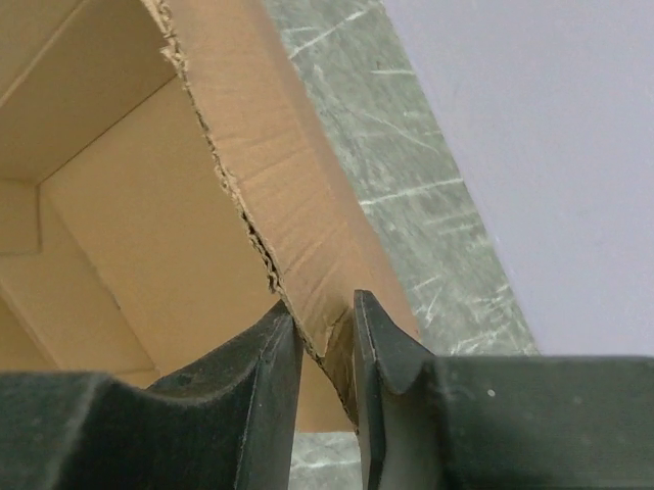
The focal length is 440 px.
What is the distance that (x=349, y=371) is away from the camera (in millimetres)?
134

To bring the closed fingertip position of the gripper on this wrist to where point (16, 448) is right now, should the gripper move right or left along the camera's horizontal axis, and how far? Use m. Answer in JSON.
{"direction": "left", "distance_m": 0.022}

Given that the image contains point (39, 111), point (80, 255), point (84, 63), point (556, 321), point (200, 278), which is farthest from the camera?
point (556, 321)

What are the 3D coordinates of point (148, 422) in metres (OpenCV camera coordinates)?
(-0.017, 0.017, 0.043)

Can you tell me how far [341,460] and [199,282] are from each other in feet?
0.886

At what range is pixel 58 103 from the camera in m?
0.281

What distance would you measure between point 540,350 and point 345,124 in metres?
0.427

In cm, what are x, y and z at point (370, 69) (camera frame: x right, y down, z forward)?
(5.2, -20.7, 52.0)

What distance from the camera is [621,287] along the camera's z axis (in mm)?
480

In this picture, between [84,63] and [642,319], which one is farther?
[642,319]

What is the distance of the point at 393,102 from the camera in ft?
1.749

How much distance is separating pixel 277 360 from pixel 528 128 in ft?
1.549

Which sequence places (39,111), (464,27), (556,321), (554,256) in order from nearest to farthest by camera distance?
(39,111) < (464,27) < (554,256) < (556,321)

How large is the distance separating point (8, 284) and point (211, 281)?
155mm

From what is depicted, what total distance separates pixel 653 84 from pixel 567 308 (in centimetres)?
29.4

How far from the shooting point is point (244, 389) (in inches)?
2.73

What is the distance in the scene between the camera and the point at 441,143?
56.3 centimetres

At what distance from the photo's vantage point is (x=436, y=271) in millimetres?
549

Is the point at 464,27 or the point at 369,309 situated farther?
the point at 464,27

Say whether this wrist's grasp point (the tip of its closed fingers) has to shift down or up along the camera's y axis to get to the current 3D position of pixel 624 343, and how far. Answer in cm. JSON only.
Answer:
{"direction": "down", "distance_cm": 10.0}

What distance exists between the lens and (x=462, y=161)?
57.0cm

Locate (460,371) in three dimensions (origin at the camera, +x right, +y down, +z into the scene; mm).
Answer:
(10, 10, 33)

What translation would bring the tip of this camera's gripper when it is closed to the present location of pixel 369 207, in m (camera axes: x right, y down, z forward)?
(0.048, -0.061, 0.357)

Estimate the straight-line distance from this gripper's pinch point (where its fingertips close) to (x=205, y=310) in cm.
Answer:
22.2

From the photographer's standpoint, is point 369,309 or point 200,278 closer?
point 369,309

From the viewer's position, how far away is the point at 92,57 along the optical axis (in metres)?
0.251

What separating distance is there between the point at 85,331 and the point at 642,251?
0.532m
